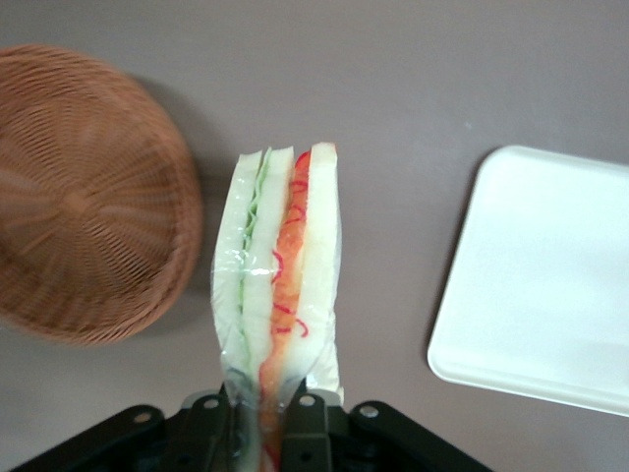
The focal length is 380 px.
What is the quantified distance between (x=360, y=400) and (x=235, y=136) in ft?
1.107

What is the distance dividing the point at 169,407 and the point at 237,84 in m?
0.396

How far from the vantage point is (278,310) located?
0.126 m

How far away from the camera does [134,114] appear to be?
340 millimetres

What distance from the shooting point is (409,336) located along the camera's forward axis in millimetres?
436

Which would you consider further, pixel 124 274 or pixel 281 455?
pixel 124 274

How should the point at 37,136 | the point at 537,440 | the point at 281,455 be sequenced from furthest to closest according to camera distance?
the point at 537,440 → the point at 37,136 → the point at 281,455

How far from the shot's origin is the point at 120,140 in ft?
1.274

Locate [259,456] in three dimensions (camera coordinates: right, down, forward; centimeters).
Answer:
(-1.7, 6.5, 11.4)

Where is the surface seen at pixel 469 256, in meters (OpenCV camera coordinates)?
(0.162, 0.016, 0.406)

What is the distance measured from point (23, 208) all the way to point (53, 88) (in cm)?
13.9

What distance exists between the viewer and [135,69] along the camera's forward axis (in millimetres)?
388

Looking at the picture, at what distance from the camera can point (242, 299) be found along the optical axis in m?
0.127

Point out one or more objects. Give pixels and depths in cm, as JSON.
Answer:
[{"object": "sandwich", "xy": [280, 274], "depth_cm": 12.9}, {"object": "basket", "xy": [79, 196], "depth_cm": 40.5}]

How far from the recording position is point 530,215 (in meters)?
0.393

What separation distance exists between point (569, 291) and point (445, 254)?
0.457 feet

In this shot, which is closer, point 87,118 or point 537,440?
point 87,118

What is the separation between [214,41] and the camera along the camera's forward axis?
0.378 m
